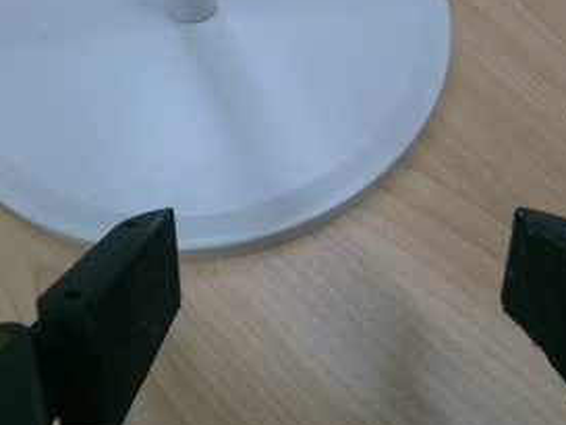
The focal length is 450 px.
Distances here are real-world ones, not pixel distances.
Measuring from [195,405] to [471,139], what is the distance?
13.6cm

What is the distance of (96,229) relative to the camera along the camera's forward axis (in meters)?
0.15

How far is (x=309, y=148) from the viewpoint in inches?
6.30

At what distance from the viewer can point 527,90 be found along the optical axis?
0.18 meters

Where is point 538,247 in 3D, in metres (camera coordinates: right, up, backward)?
(0.049, -0.007, -0.084)

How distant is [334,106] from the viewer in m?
0.17

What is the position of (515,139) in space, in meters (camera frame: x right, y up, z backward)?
(0.091, 0.028, -0.171)

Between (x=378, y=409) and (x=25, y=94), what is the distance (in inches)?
6.52

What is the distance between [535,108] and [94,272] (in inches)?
6.91

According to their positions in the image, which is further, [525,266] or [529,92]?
[529,92]

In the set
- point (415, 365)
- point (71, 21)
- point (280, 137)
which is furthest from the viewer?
point (71, 21)

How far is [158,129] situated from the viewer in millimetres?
164

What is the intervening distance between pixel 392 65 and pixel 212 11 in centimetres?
7.5

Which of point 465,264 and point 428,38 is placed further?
point 428,38

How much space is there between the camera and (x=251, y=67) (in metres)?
0.17

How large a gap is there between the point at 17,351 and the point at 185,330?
8.8 cm

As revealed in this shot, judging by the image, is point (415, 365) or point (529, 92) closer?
point (415, 365)

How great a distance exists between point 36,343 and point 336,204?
104 millimetres

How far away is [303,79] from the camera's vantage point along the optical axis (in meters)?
0.17

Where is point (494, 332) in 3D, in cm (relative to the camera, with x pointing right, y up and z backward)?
(6.9, -3.9, -14.5)

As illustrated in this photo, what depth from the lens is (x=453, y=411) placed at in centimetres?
13.6

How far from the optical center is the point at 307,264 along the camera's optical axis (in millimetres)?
155

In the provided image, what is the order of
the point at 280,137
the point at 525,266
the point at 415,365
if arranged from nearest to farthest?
the point at 525,266 < the point at 415,365 < the point at 280,137
